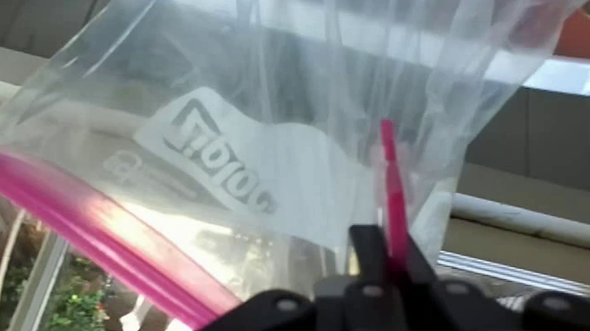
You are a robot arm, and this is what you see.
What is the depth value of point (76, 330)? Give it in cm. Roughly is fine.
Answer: roughly 62 cm
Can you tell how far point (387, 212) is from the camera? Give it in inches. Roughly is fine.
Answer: roughly 6 in
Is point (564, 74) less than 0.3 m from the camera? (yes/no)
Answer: no
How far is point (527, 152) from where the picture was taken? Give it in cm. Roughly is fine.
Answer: roughly 77 cm
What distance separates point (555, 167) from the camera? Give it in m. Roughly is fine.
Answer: roughly 0.77 m
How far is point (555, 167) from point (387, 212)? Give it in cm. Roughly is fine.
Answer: roughly 68 cm
